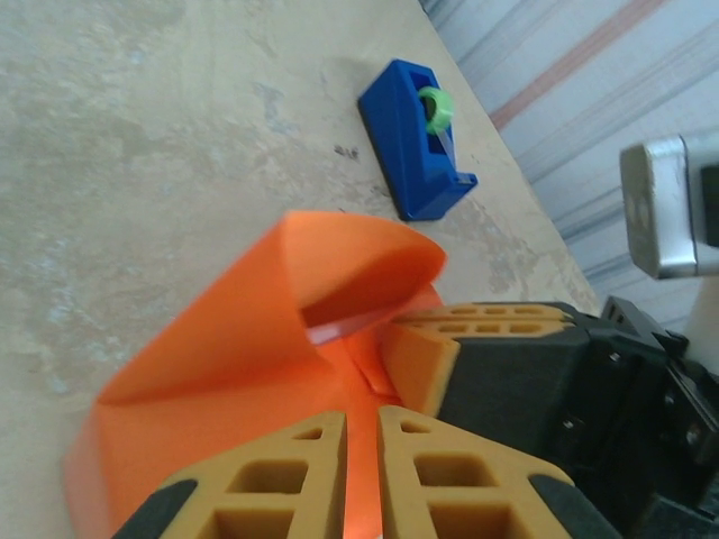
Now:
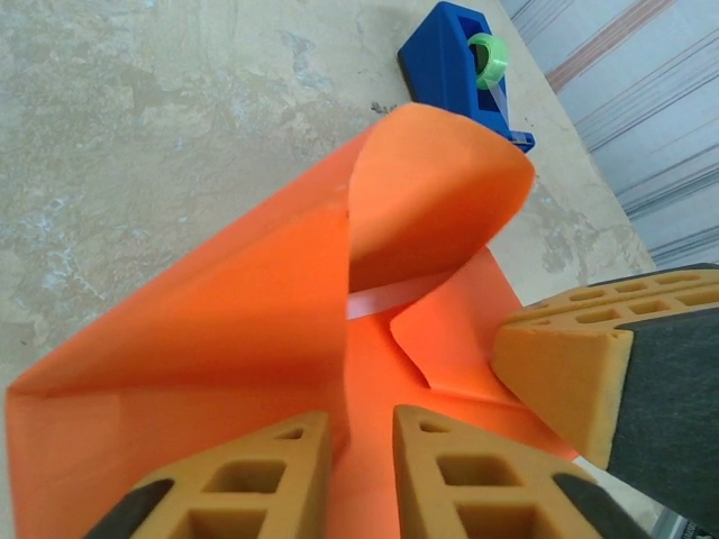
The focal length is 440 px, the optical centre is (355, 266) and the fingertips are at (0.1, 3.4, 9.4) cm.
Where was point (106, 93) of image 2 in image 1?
[99, 144]
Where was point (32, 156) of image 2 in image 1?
[35, 203]
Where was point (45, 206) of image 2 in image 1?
[48, 247]
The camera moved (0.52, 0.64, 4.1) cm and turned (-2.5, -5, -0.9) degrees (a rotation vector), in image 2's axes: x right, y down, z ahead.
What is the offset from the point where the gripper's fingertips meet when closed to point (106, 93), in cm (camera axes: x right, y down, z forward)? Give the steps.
Match in image 1: (99, 144)
Lens distortion: small
With the camera's turn undone = (99, 144) rotated by (2.5, 5, 0.9) degrees = (147, 125)
Disparity in x = 147 - 106 = 41 px
Pixels from centre = 147 - 355 = -208 px
Depth = (focal length * move right - pixels from centre * move ahead) / disparity = (440 * 0.52 - (-208) * 4.1) / 41 = (228.8 - (-852.8)) / 41 = 1081.6 / 41 = 26.4 cm
Right of the camera: about -15.2 cm
Down from the camera: about -10.5 cm
Offset = (right, down, depth) - fingertips = (-15.2, -10.5, 26.4) - (0.1, 3.4, 9.4) = (-15.3, -13.9, 17.0) cm
Between the fingers? no
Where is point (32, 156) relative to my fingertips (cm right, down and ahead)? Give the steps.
Match in image 1: (35, 203)
Lens distortion: small
With the camera's turn undone = (35, 203) rotated by (2.5, 5, 0.9) degrees = (89, 183)
Disparity in x = 89 - 32 = 57 px
Pixels from centre = 89 - 355 = -266 px
Depth = (focal length * move right - pixels from centre * move ahead) / disparity = (440 * 0.52 - (-266) * 4.1) / 57 = (228.8 - (-1090.6)) / 57 = 1319.4 / 57 = 23.1 cm
Right of the camera: about -17.2 cm
Down from the camera: about -5.9 cm
Offset = (right, down, depth) - fingertips = (-17.2, -5.9, 23.1) - (0.1, 3.4, 9.4) = (-17.3, -9.3, 13.7) cm
Between the fingers? no
